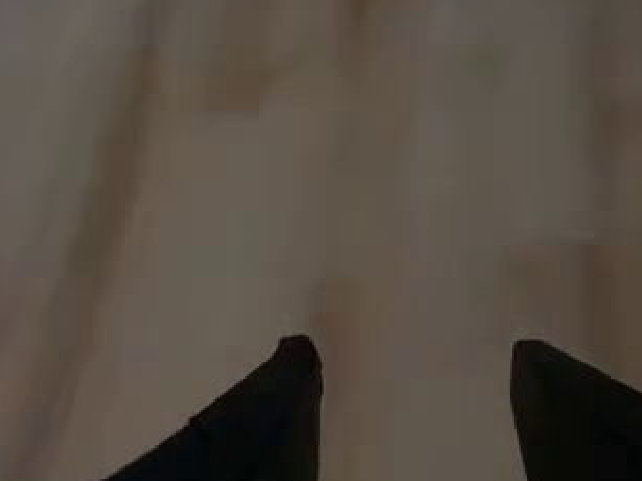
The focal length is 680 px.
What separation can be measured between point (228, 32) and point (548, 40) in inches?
7.78

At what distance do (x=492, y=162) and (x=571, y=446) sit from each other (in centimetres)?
28.3

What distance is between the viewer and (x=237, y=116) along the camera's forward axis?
0.401 metres

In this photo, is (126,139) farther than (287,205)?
Yes

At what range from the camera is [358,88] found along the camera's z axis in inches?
15.50

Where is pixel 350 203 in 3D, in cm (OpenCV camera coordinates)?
(1.6, -1.9, 35.5)

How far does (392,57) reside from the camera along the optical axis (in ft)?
1.312

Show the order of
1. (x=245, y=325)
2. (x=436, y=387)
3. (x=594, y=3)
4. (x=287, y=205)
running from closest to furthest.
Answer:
(x=436, y=387) < (x=245, y=325) < (x=287, y=205) < (x=594, y=3)

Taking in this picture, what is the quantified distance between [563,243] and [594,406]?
0.837ft

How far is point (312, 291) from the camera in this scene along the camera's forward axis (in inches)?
13.14

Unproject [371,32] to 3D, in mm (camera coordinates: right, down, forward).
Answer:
(31, -126, 414)

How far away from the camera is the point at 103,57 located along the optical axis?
450mm

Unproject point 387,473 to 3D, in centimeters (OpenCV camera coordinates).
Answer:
(2.8, 9.9, 28.3)

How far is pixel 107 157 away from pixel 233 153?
77mm

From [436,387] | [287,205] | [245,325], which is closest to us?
[436,387]

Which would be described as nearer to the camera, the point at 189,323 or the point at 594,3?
the point at 189,323

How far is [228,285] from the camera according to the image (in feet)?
1.133

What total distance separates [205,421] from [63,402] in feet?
0.932

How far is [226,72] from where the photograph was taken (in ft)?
1.383

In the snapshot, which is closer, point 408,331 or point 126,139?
point 408,331

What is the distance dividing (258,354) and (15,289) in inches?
5.69

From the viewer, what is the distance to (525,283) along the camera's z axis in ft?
1.026

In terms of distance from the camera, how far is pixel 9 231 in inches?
15.45
